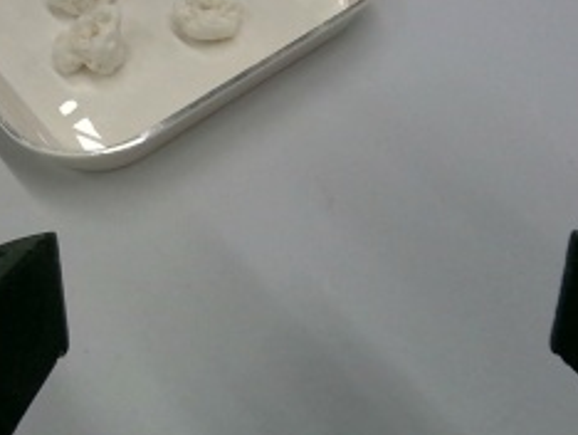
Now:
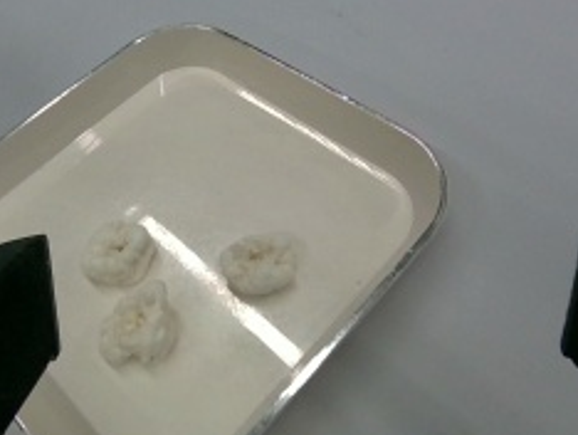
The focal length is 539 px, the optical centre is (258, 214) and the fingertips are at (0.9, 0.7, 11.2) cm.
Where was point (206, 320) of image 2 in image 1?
[153, 53]
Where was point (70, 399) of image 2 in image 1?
[19, 93]
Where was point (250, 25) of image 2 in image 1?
out of view
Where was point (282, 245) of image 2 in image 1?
[230, 4]
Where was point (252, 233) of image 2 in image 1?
out of view
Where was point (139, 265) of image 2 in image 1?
out of view
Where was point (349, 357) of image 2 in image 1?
[272, 95]
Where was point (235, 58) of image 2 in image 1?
out of view
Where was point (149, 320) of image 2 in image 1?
[102, 33]
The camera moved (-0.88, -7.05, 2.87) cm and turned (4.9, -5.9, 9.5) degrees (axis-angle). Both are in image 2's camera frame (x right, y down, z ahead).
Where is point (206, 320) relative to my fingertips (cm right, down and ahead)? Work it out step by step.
Match in image 1: (153, 53)
Lens distortion: small
Without the rotation = (153, 53) rotated by (-4.9, 5.9, -9.5) degrees = (191, 118)
Parallax in y = 118 − 320 = -202 px
Pixels from centre = 118 − 214 = -96 px
Depth = (focal length × move down − pixels from centre × move ahead) ÷ parallax = (539 × (-7.05) − (-96) × 2.87) ÷ (-202) = (-3799.95 − (-275.52)) ÷ (-202) = -3524.43 ÷ (-202) = 17.4 cm
Right of the camera = (x − centre x) × depth ÷ focal length = (206 − 258) × 17.4 ÷ 539 = -1.7 cm
Down from the camera = (y − centre y) × depth ÷ focal length = (320 − 214) × 17.4 ÷ 539 = 3.4 cm
From the fingertips = (right, down, depth) − fingertips = (-1.7, 3.4, 17.4) − (0.9, 0.7, 11.2) = (-2.6, 2.7, 6.2) cm
Is that point where the fingertips would close? no
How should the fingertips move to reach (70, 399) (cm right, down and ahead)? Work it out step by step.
Match in image 1: (19, 93)
Lens distortion: small
Without the rotation = (19, 93) rotated by (-4.9, 5.9, -9.5) degrees = (73, 179)
Parallax in y = 179 − 399 = -220 px
Pixels from centre = 179 − 214 = -35 px
Depth = (focal length × move down − pixels from centre × move ahead) ÷ parallax = (539 × (-7.05) − (-35) × 2.87) ÷ (-220) = (-3799.95 − (-100.45)) ÷ (-220) = -3699.5 ÷ (-220) = 16.8 cm
Right of the camera = (x − centre x) × depth ÷ focal length = (70 − 258) × 16.8 ÷ 539 = -5.9 cm
Down from the camera = (y − centre y) × depth ÷ focal length = (399 − 214) × 16.8 ÷ 539 = 5.8 cm
From the fingertips = (right, down, depth) − fingertips = (-5.9, 5.8, 16.8) − (0.9, 0.7, 11.2) = (-6.8, 5.1, 5.6) cm
Is that point where the fingertips would close? no
